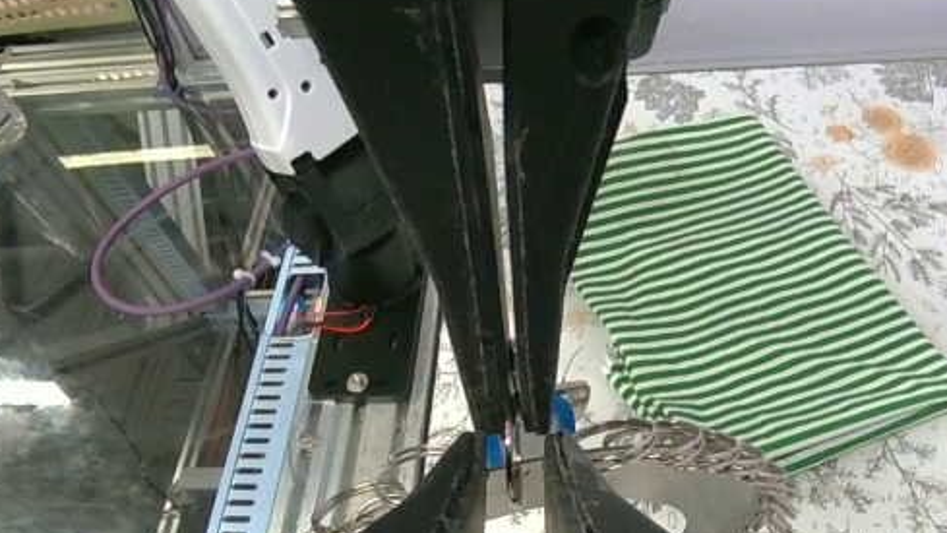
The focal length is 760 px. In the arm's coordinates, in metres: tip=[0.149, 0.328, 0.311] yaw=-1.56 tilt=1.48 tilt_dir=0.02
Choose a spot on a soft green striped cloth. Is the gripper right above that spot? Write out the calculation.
Soft green striped cloth: pixel (756, 332)
Spot straight below the gripper: (516, 446)
Gap right in the image ≈ 0.126 m
Gap up in the image ≈ 0.227 m
Image right, in the arm's axes = (cos(yaw), sin(yaw)) = (cos(-1.56), sin(-1.56)) = (0.011, -1.000)
Image up, in the arm's axes = (-sin(yaw), cos(yaw)) = (1.000, 0.011)
Move = gap right × image right + gap up × image up = 0.126 × (0.011, -1.000) + 0.227 × (1.000, 0.011) = (0.228, -0.124) m
Target = tip + move = (0.149, 0.328) + (0.228, -0.124) = (0.377, 0.204) m
Length of the move = √(0.228² + (-0.124)²) = 0.260 m
Lined up (within 0.02 m)? 0.260 ≥ 0.02, so no
